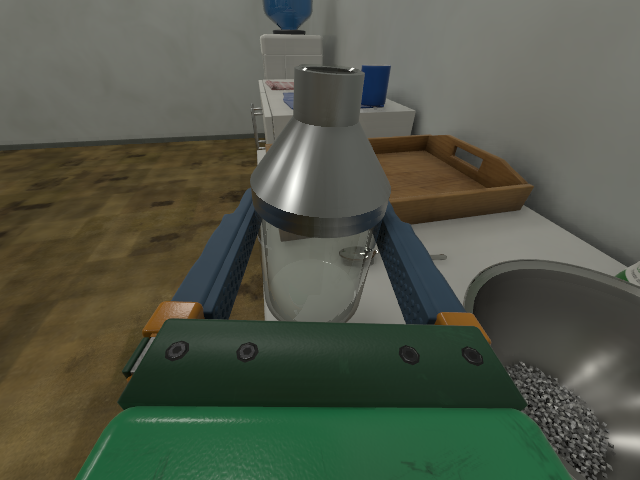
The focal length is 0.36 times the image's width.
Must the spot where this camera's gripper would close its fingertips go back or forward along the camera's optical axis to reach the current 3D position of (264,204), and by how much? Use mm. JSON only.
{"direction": "back", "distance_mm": 61}

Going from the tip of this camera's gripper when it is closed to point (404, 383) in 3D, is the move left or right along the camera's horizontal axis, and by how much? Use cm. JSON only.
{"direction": "right", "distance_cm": 2.0}

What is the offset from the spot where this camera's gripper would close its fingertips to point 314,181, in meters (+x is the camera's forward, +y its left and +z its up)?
(-0.069, 0.000, -0.002)

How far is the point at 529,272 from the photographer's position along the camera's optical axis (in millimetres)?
194

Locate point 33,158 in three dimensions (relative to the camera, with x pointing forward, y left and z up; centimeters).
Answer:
(251.3, 289.0, 82.2)

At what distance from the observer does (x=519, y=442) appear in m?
0.044

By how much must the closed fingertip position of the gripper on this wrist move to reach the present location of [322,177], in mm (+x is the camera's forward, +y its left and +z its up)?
(-69, -3, -1)

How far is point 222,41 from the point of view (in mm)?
2524

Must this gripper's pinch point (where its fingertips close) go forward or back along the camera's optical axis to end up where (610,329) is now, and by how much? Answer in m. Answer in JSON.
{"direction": "forward", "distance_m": 0.020}

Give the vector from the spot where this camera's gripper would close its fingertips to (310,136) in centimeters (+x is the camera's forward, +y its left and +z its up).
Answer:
(-7.0, 0.2, 1.5)

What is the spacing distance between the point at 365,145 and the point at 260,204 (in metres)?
0.051

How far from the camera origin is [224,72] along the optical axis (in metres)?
2.679

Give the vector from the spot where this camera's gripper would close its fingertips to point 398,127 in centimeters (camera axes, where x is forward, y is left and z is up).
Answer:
(55.4, -22.9, 30.0)

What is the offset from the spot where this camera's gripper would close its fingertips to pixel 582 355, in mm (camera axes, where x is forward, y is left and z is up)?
(30, -209, -116)

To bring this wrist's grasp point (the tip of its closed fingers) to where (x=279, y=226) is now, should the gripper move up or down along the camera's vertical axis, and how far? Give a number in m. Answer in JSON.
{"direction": "down", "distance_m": 0.019}

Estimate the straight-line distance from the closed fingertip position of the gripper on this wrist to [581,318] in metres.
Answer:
0.227

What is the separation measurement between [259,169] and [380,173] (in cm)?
5.5

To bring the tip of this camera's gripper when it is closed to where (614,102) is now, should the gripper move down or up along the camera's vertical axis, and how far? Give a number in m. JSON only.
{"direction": "up", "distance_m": 0.150}

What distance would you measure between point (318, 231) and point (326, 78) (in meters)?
0.055

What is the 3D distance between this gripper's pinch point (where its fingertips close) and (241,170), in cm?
237.7
